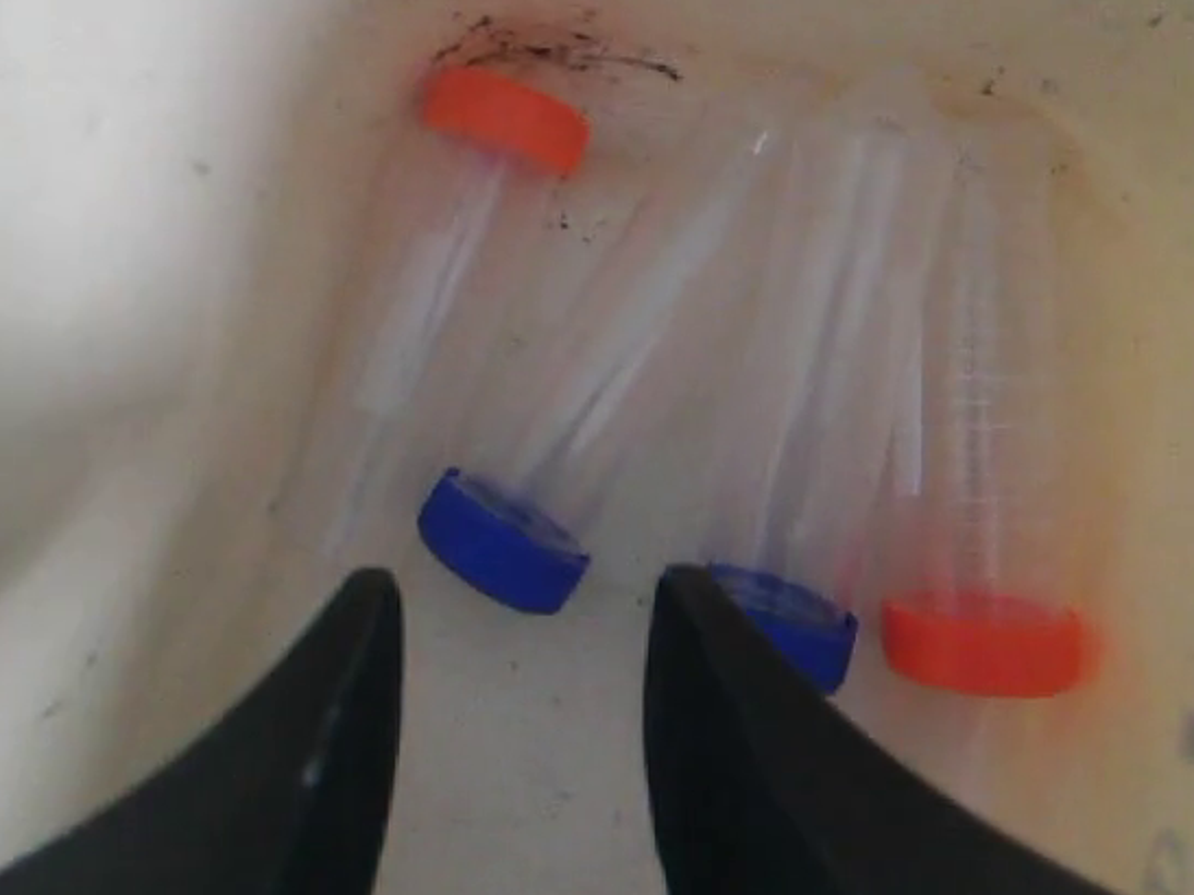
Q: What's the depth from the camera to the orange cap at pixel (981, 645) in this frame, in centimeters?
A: 19.6
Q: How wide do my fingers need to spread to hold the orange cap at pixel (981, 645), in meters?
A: 0.019
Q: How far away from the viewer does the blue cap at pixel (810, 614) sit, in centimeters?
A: 20.4
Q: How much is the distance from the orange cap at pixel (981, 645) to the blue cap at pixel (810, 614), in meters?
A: 0.030
